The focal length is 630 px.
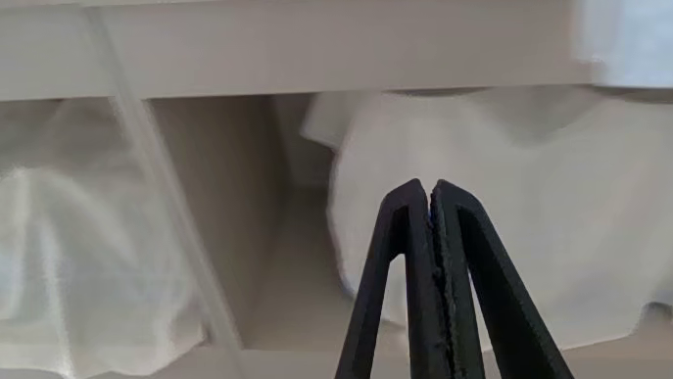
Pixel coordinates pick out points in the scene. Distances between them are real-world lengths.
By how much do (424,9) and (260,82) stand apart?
0.522ft

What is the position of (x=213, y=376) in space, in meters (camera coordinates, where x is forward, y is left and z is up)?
(0.889, 0.173, -0.262)

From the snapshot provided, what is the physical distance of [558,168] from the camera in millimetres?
693

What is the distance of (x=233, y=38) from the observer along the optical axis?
544mm

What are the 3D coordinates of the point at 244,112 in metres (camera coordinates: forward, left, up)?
(0.858, 0.120, 0.101)

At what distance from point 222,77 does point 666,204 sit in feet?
1.62

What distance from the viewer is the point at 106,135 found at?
885mm

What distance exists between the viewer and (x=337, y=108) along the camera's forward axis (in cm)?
75.5

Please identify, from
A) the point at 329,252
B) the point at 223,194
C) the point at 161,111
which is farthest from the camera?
the point at 329,252

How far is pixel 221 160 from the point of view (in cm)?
77.9

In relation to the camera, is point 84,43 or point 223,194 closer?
point 84,43

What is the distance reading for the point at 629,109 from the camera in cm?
64.4

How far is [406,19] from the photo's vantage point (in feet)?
1.67

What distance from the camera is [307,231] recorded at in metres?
0.98

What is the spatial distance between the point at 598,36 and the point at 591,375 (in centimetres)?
61.3

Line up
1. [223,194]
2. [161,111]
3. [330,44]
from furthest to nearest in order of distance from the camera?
1. [223,194]
2. [161,111]
3. [330,44]

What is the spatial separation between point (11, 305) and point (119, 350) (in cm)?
16.8

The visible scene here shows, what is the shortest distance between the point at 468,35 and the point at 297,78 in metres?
0.15

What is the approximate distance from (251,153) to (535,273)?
0.41m

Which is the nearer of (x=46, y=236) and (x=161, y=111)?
(x=161, y=111)

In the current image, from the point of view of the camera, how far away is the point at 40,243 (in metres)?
0.86

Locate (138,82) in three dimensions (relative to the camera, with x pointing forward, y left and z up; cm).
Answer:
(59.4, 17.8, 9.5)
